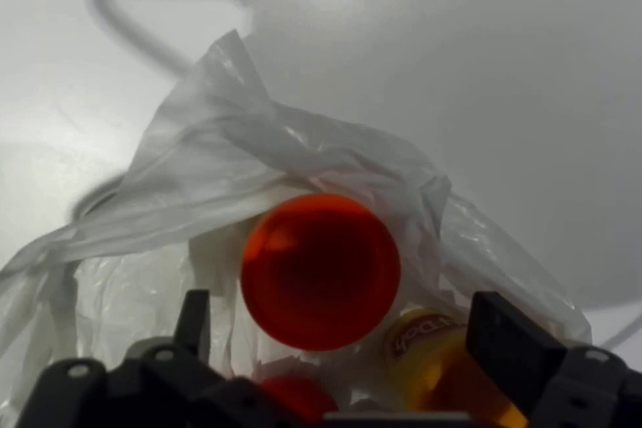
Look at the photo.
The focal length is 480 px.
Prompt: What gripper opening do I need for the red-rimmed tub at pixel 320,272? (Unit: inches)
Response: 2.0 inches.

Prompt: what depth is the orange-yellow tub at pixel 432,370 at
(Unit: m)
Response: 0.174 meters.

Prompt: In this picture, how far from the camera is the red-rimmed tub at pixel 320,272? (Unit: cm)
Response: 15.9 centimeters.

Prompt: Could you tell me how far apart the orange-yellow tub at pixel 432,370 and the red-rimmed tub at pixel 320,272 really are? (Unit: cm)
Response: 5.8 centimeters.

